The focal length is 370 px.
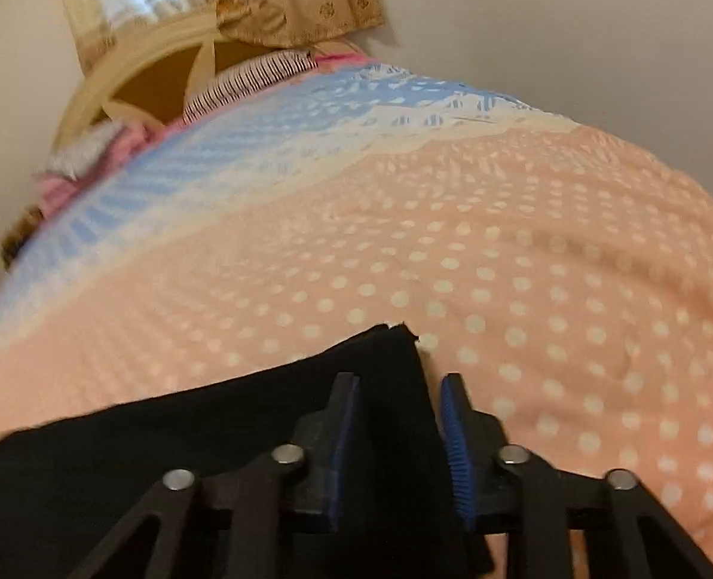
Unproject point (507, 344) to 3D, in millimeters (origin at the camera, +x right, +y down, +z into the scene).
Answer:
(70, 26, 161)

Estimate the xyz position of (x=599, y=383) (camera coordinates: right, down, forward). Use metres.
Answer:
(0.108, 0.043, 0.136)

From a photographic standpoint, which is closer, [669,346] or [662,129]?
[669,346]

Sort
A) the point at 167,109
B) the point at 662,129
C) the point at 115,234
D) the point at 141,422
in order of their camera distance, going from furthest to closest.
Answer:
the point at 167,109
the point at 662,129
the point at 115,234
the point at 141,422

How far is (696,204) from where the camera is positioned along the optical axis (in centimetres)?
20.9

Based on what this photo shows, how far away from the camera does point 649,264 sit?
0.522 ft

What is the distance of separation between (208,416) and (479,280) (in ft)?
0.51

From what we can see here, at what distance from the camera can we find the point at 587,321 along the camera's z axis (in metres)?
0.16

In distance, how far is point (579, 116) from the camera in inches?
44.12

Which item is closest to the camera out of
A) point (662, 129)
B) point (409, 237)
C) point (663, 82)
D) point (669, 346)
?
point (669, 346)

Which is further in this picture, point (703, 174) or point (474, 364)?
point (703, 174)

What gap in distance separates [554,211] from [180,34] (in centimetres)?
186.9

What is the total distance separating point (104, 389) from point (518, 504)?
0.27 metres

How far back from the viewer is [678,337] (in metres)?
0.14

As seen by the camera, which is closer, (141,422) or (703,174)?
(141,422)

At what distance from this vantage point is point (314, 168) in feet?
1.47

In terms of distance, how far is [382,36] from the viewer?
1.58 m

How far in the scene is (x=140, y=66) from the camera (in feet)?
4.36

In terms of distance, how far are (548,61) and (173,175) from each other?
4.546 feet

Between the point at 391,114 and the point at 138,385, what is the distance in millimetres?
514

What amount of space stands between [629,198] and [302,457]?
28.8 centimetres

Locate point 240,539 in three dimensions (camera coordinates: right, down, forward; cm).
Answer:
(-2.2, 4.5, 5.3)

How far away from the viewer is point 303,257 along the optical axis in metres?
0.26
